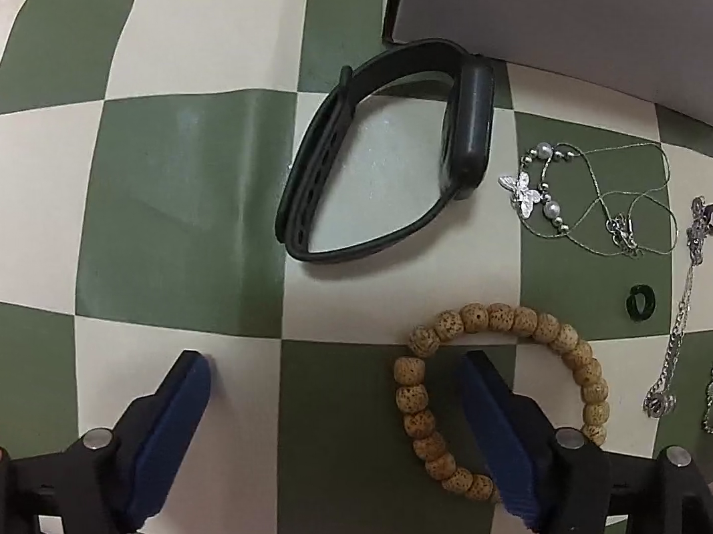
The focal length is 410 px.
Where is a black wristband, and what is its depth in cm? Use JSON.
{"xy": [468, 117], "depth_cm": 9.5}
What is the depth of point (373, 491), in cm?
11.6
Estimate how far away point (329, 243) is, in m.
0.125
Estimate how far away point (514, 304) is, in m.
0.123
